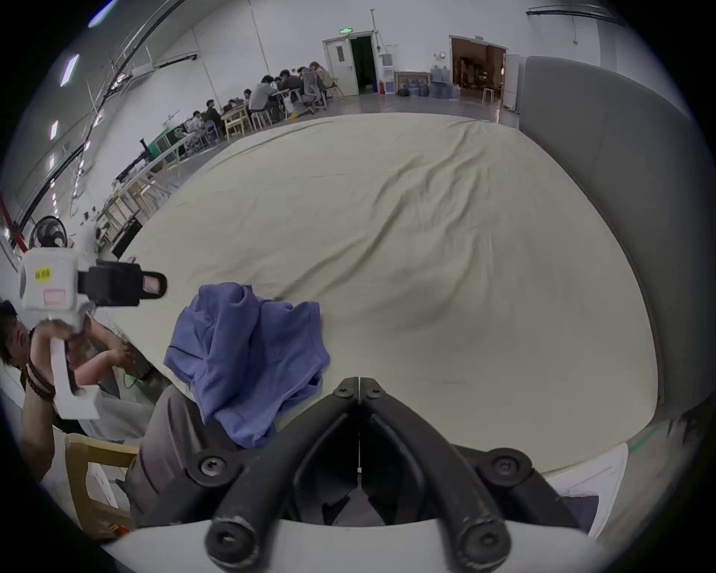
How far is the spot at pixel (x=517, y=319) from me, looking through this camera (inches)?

In camera coordinates, the spot at pixel (x=517, y=319) has a depth of 9.7 inches.

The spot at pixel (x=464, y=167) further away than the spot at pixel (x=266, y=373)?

yes

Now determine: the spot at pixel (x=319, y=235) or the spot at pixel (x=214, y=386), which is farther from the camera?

As for the spot at pixel (x=319, y=235) and the spot at pixel (x=214, y=386), the farther away is the spot at pixel (x=319, y=235).

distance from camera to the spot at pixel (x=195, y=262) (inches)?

Along the camera's viewing axis, the spot at pixel (x=195, y=262) is 16.7 inches out.

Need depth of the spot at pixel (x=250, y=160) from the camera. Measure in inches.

Looking through the camera, the spot at pixel (x=250, y=160) is about 30.0 inches away.

